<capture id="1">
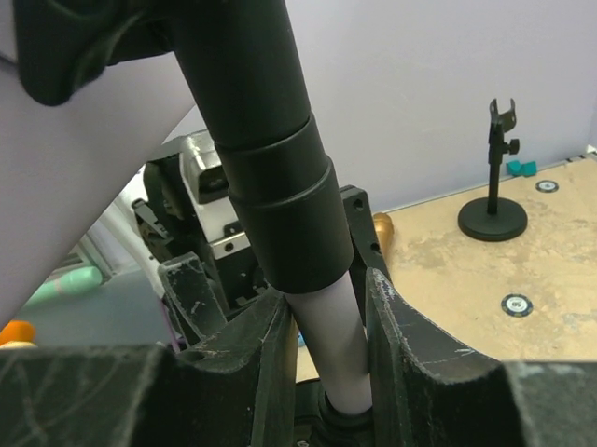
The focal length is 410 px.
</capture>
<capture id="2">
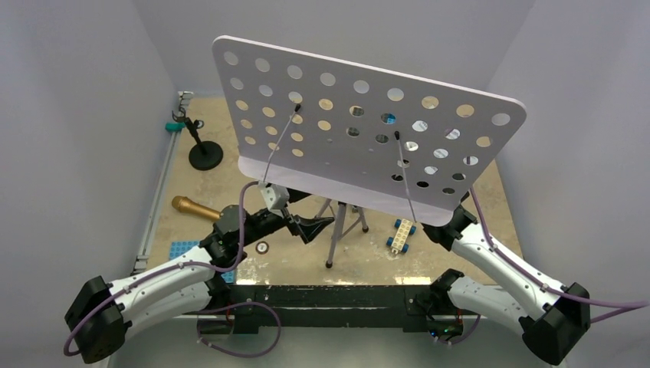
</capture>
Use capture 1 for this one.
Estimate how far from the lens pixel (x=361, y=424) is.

Around 13.0 cm.

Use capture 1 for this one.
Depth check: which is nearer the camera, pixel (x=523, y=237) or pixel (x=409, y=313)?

Pixel (x=409, y=313).

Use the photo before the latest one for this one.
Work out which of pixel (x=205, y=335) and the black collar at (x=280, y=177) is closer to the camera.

The black collar at (x=280, y=177).

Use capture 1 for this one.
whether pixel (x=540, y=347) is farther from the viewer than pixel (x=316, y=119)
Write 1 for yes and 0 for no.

0

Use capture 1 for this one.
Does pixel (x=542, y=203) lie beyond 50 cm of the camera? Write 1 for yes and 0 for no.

1

